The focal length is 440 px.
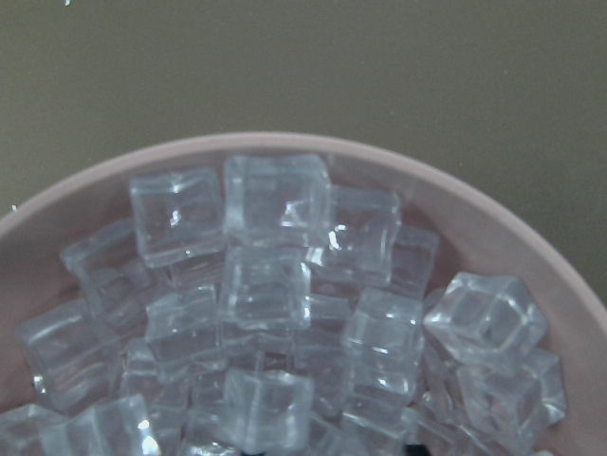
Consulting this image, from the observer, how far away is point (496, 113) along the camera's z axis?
0.656 ft

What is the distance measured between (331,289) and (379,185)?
0.137 ft

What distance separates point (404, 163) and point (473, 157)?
33 mm

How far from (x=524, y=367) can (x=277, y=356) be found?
7.6 centimetres

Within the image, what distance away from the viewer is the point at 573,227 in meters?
0.202

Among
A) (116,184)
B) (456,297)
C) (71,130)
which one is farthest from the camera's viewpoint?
(71,130)

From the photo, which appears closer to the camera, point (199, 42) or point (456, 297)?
point (456, 297)

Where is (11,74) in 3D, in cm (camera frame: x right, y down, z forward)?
(-13.0, -6.9, 19.6)

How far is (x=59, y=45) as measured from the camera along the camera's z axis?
0.642 feet

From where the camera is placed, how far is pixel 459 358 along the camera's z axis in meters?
0.139

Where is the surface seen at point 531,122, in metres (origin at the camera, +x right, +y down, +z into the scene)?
(0.103, -0.049, 0.200)

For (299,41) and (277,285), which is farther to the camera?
(299,41)

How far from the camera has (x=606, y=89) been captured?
0.201 m

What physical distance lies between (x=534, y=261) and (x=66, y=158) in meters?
0.190

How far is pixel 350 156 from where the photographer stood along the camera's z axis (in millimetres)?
107

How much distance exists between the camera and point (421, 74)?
19.9cm

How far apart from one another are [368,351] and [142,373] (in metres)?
0.072

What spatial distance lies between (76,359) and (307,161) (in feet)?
0.316

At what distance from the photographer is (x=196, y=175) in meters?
0.113

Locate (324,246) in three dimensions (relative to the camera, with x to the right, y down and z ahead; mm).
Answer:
(6, 5, 125)

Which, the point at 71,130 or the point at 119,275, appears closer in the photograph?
the point at 119,275

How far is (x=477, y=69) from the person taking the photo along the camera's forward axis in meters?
0.199

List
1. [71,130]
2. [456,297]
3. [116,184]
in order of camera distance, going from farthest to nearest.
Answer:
[71,130] > [456,297] > [116,184]
